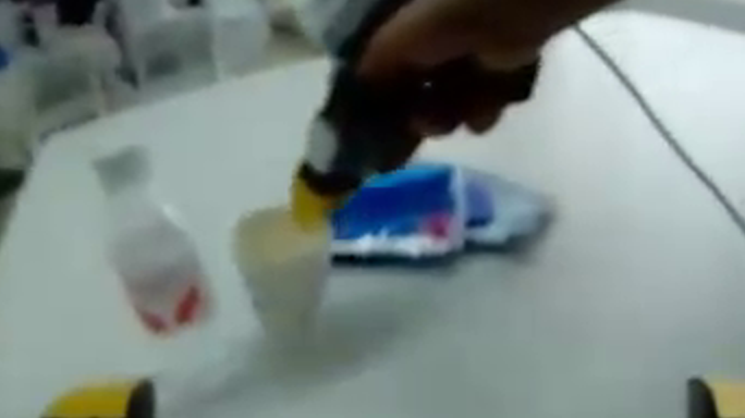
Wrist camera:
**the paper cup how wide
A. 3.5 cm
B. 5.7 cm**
B. 5.7 cm

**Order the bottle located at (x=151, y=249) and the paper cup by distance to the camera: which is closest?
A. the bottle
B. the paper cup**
A. the bottle

